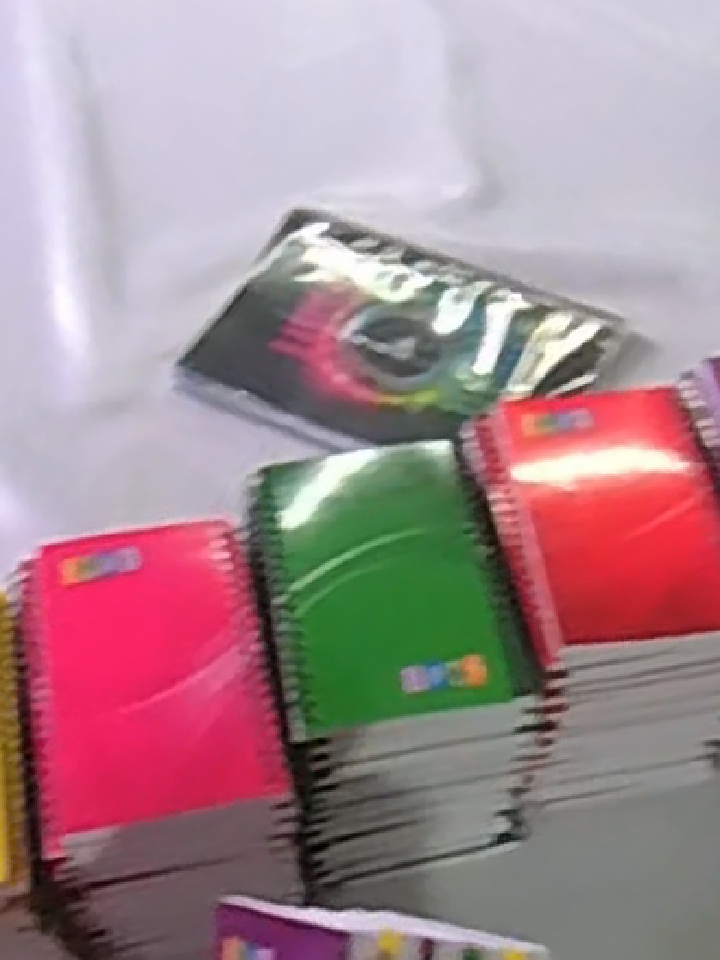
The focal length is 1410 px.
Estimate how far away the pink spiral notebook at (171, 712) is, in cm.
54.3
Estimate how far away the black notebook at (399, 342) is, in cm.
81.6
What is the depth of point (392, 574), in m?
0.557
